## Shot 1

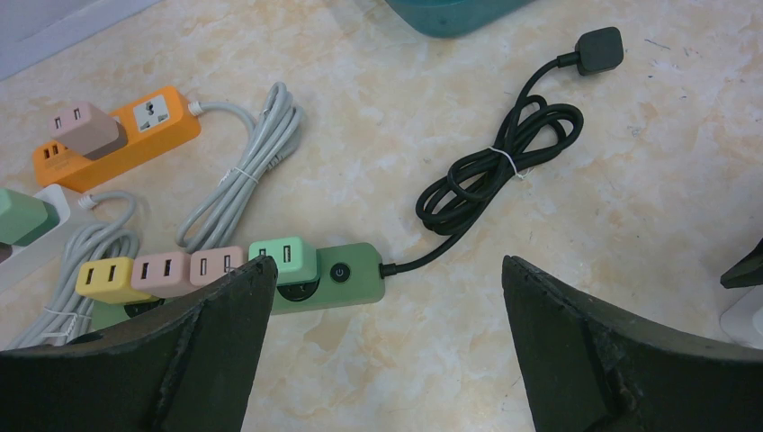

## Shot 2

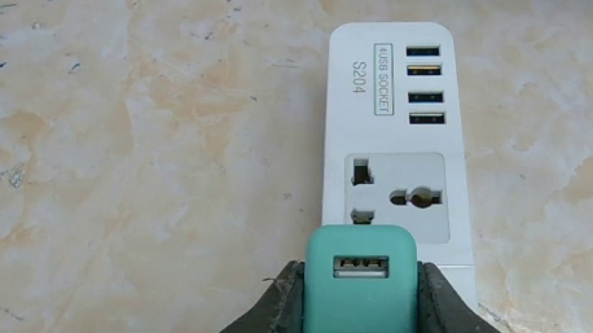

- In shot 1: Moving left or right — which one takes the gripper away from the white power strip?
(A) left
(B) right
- (B) right
